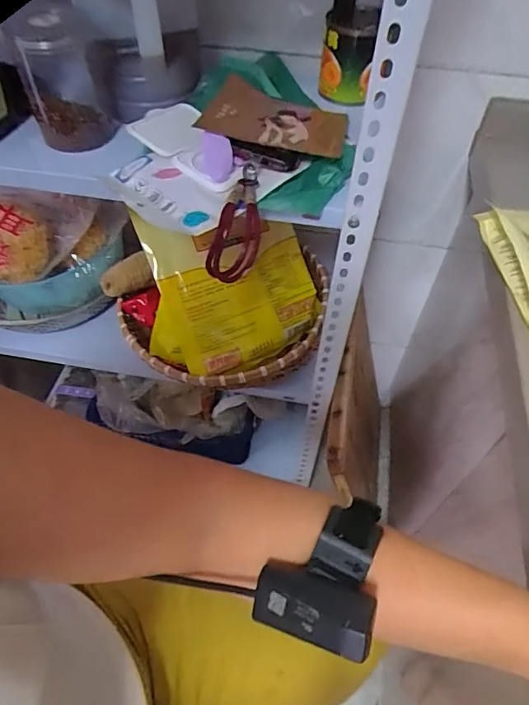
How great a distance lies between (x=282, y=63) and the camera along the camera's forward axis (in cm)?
65.0

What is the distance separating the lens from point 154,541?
0.934ft

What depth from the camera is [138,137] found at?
51.1 cm

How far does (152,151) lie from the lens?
508mm

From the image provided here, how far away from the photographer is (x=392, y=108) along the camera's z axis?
418 mm

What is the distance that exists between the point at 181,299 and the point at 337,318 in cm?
23.0

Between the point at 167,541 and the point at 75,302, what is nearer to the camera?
the point at 167,541

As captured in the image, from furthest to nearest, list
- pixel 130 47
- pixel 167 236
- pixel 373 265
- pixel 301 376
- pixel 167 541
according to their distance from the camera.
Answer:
pixel 373 265, pixel 301 376, pixel 167 236, pixel 130 47, pixel 167 541

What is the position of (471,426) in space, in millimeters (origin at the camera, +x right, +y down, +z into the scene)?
(270, 96, 621)

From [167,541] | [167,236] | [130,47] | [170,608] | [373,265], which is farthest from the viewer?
[373,265]

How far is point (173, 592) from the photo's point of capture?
47.2 cm

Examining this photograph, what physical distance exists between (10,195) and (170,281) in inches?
13.91

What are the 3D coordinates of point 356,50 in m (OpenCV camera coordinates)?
(0.112, -0.367, 0.579)

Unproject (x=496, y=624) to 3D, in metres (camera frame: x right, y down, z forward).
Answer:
(0.137, 0.161, 0.281)

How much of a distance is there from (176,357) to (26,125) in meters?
0.364

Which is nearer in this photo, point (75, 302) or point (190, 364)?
point (190, 364)

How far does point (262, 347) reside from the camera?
28.95 inches

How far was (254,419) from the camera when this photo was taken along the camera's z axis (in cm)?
104.5

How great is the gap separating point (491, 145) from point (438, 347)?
16.48 inches

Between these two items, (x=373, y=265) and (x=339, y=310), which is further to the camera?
(x=373, y=265)

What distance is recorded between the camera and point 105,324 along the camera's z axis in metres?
0.831

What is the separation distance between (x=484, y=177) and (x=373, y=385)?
1.532 feet

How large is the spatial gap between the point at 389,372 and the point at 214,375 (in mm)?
594
